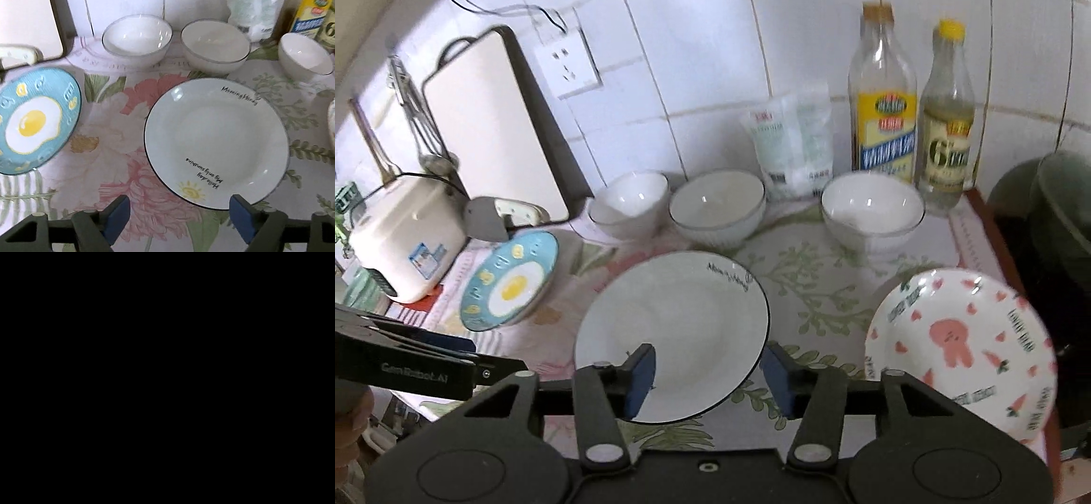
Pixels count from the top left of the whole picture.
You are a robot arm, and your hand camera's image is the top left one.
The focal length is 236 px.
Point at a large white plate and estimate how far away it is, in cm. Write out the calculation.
Pixel: (216, 142)
Edge pixels: (161, 96), (271, 192)
Size in the image = √((271 - 161)² + (192 - 96)²) = 146 px
Physical size ≈ 20.0 cm
Distance = focal length · physical size / size in the image = 236 · 20.0 / 146 = 32.3 cm
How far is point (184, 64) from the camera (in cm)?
41.9
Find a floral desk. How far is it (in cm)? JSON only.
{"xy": [112, 177], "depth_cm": 31.8}
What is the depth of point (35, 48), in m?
0.381
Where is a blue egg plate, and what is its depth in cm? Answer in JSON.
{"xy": [31, 120], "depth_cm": 34.8}
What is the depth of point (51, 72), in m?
0.366
